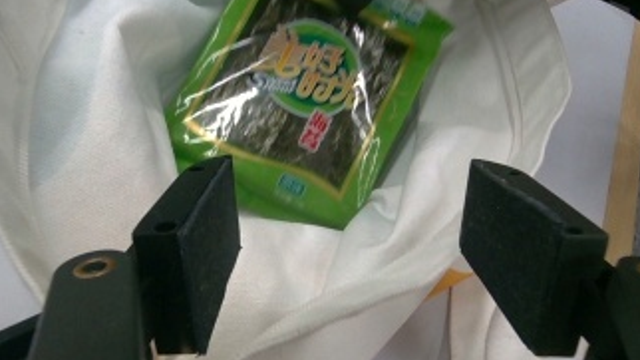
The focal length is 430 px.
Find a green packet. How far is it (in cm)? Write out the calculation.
Position in the image: (295, 102)
Edge pixels: (241, 206), (338, 12)
Apparent span = sqrt((338 - 241)^2 + (206 - 12)^2) = 217 px
Real span: about 11.4 cm
Depth = focal length * real span / apparent span = 430 * 11.4 / 217 = 22.6 cm
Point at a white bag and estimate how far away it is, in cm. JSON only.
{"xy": [66, 40], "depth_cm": 14.5}
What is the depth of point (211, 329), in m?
0.09
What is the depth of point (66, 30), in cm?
14.7
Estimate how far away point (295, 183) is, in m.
0.21
